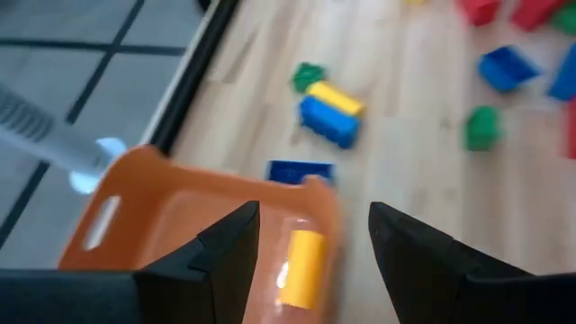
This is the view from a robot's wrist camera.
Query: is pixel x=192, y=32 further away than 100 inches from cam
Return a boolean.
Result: False
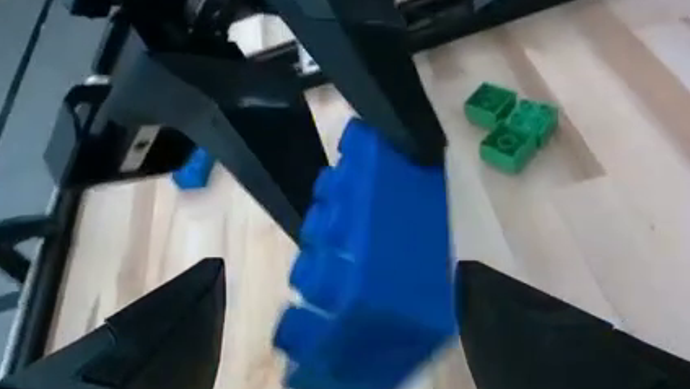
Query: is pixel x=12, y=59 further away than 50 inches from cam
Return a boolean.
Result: True
